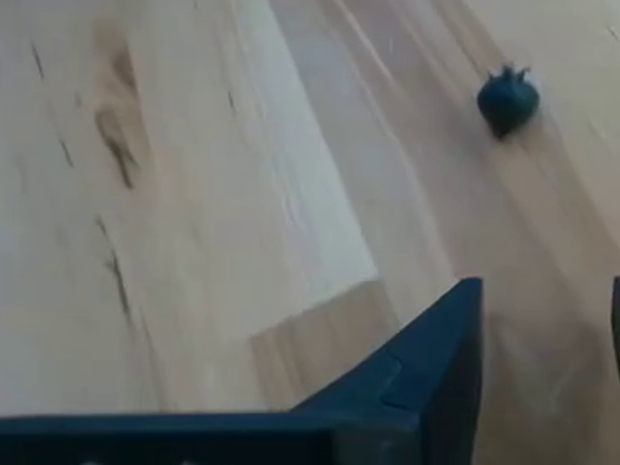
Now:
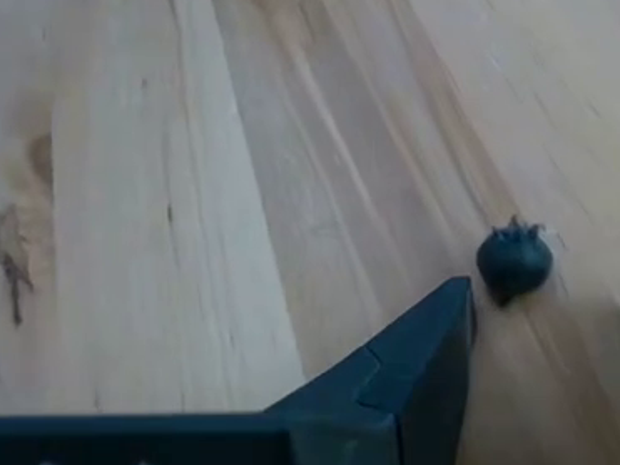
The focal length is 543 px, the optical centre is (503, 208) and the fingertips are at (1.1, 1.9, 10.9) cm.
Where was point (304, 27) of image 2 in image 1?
out of view
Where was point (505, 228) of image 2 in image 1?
[497, 75]
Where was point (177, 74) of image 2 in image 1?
out of view
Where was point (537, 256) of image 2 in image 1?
[524, 93]
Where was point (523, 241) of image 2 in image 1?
[511, 79]
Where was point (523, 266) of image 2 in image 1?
[512, 101]
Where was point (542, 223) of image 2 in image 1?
[528, 67]
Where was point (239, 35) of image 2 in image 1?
out of view
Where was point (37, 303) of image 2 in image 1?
[142, 176]
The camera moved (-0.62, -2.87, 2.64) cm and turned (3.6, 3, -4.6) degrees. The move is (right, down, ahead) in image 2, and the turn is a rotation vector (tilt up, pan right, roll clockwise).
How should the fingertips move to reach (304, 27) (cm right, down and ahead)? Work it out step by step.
In image 1: out of view, so can't triangulate
Estimated depth: about 15.2 cm
Right of the camera = (x - centre x) * depth / focal length = (304 - 503) * 15.2 / 543 = -5.6 cm
Down from the camera = (y - centre y) * depth / focal length = (27 - 208) * 15.2 / 543 = -5.1 cm
Offset = (right, down, depth) - fingertips = (-5.6, -5.1, 15.2) - (1.1, 1.9, 10.9) = (-6.7, -7.0, 4.3) cm
Between the fingers? no
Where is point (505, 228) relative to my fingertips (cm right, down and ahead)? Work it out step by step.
In image 1: (497, 75)
Lens distortion: small
Without the rotation = (497, 75) rotated by (-3.6, -3, 4.6) degrees = (478, 109)
Shift in y = 109 - 228 = -119 px
Pixels from centre = 109 - 208 = -99 px
Depth = (focal length * move down - pixels from centre * move ahead) / shift = (543 * (-2.87) - (-99) * 2.64) / (-119) = (-1558.41 - (-261.36)) / (-119) = -1297.05 / (-119) = 10.9 cm
Right of the camera = (x - centre x) * depth / focal length = (505 - 503) * 10.9 / 543 = 0.0 cm
Down from the camera = (y - centre y) * depth / focal length = (228 - 208) * 10.9 / 543 = 0.4 cm
Offset = (right, down, depth) - fingertips = (0.0, 0.4, 10.9) - (1.1, 1.9, 10.9) = (-1.1, -1.5, 0.0) cm
Between the fingers? maybe
